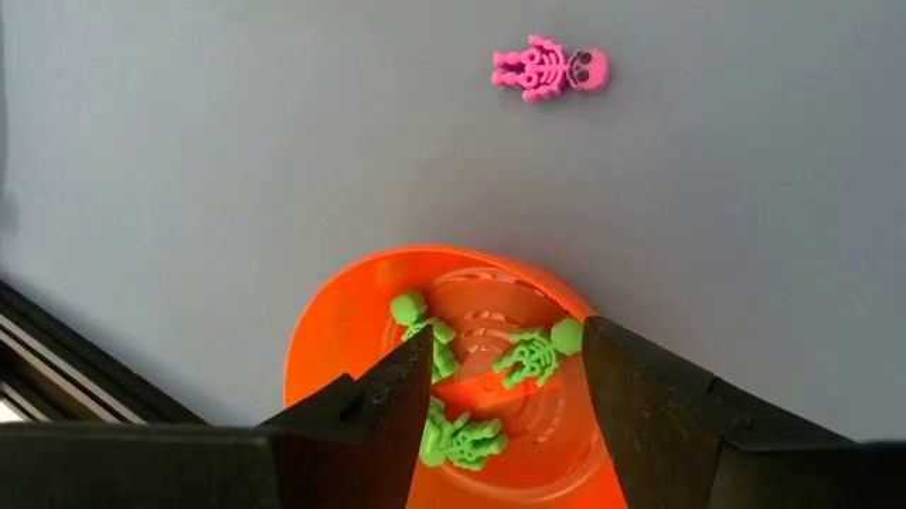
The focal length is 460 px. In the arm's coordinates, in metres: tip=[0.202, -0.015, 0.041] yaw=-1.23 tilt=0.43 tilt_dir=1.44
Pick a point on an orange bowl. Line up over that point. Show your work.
Orange bowl: pixel (491, 294)
Spot straight below the gripper: (544, 293)
Gap right in the image ≈ -0.019 m
Gap up in the image ≈ -0.002 m
Image right, in the arm's axes = (cos(yaw), sin(yaw)) = (cos(-1.23), sin(-1.23)) = (0.334, -0.942)
Image up, in the arm's axes = (-sin(yaw), cos(yaw)) = (0.942, 0.334)
Move = gap right * image right + gap up * image up = -0.019 * (0.334, -0.942) + (-0.002) * (0.942, 0.334) = (-0.008, 0.017) m
New position = tip + move = (0.202, -0.015) + (-0.008, 0.017) = (0.194, 0.002) m
Distance to move = sqrt((-0.008)^2 + 0.017^2) = 0.019 m
Lined up to begin with (within 0.02 m)? 0.019 < 0.02, so yes
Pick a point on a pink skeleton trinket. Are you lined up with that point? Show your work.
Pink skeleton trinket: pixel (535, 68)
Spot straight below the gripper: (544, 293)
Gap right in the image ≈ -0.002 m
Gap up in the image ≈ 0.071 m
Image right, in the arm's axes = (cos(yaw), sin(yaw)) = (cos(-1.23), sin(-1.23)) = (0.334, -0.942)
Image up, in the arm's axes = (-sin(yaw), cos(yaw)) = (0.942, 0.334)
Move = gap right * image right + gap up * image up = -0.002 * (0.334, -0.942) + 0.071 * (0.942, 0.334) = (0.066, 0.026) m
New position = tip + move = (0.202, -0.015) + (0.066, 0.026) = (0.268, 0.011) m
Distance to move = sqrt(0.066^2 + 0.026^2) = 0.071 m
Lined up (within 0.02 m)? 0.071 >= 0.02, so no
